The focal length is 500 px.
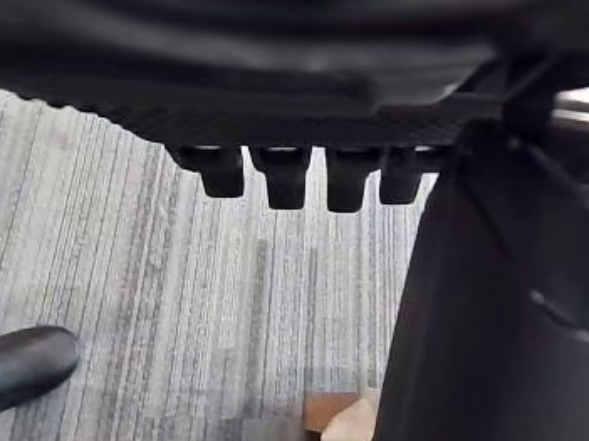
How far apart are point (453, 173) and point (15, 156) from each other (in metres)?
0.623

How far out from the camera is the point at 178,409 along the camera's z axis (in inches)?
21.57

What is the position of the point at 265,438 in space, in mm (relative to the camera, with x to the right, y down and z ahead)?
(-32, 247, 562)

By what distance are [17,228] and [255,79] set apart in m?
0.588

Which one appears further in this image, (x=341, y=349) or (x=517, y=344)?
(x=341, y=349)

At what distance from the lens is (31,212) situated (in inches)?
22.55

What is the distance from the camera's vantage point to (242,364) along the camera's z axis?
1.895 feet

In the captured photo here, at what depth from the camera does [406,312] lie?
0.070 metres

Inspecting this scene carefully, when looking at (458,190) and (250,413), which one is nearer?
(458,190)

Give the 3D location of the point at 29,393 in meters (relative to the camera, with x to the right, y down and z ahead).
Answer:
(-0.263, 0.172, 0.510)

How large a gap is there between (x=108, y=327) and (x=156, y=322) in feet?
0.164

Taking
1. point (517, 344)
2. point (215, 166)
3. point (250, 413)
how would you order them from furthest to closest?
point (250, 413) > point (215, 166) > point (517, 344)

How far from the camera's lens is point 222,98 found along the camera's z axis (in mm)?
62

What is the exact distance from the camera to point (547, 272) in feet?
0.153

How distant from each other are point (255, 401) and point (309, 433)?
74 mm

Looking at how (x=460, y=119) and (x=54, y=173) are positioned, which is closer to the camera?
(x=460, y=119)

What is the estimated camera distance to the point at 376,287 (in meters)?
0.651

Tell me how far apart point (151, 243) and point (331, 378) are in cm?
26.6

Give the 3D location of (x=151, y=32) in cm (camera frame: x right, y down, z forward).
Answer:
(-1.4, -1.9, 5.2)

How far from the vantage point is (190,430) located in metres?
0.545

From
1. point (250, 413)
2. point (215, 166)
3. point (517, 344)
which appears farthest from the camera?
point (250, 413)

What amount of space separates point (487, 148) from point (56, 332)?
560mm

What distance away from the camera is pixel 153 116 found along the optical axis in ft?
0.252
